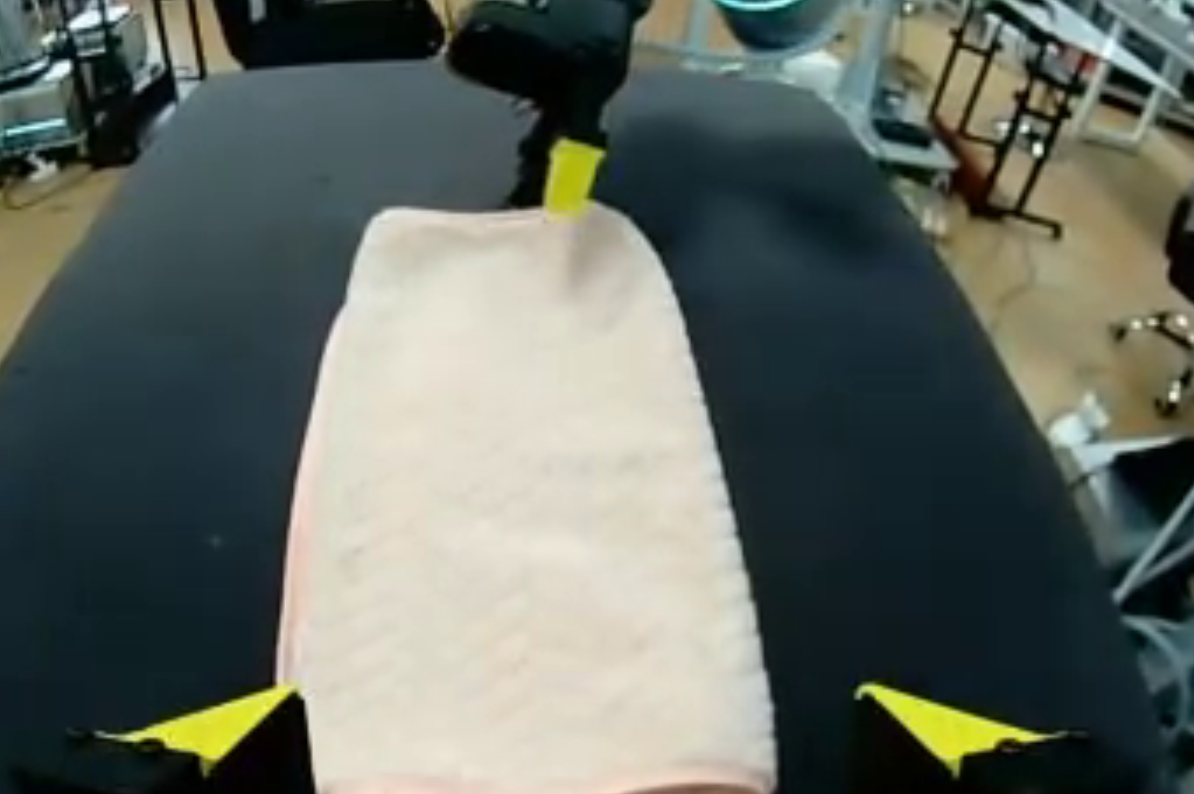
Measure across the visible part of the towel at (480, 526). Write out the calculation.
Actual size ≈ 18.6 cm
Opposite edges: (289, 544), (728, 505)
Apparent size = √((728 − 289)² + (544 − 505)²) = 441 px
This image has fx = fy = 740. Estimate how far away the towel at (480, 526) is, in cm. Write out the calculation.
Depth = focal length × actual size ÷ apparent size = 740 × 18.6 ÷ 441 = 31.2 cm
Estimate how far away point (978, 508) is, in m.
0.357
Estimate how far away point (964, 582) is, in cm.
32.6
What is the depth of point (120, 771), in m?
0.065
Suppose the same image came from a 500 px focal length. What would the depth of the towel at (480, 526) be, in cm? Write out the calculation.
Depth = focal length × actual size ÷ apparent size = 500 × 18.6 ÷ 441 = 21.1 cm
